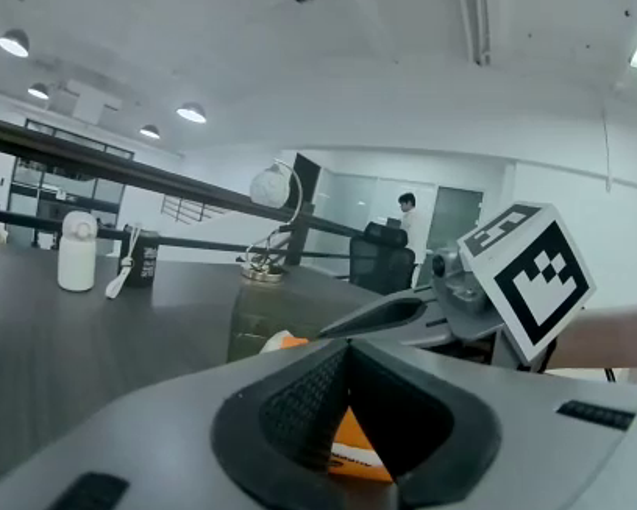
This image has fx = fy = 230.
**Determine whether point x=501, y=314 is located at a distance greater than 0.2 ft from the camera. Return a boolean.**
True

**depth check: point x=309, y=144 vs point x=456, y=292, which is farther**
Point x=309, y=144.

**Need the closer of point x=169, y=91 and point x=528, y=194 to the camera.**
Point x=528, y=194.

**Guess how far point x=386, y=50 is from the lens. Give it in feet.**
~7.5 ft.

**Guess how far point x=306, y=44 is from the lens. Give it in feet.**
~8.3 ft.

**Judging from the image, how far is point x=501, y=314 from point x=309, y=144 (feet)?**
~11.6 ft.

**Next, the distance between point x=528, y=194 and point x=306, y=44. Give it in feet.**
~11.1 ft.

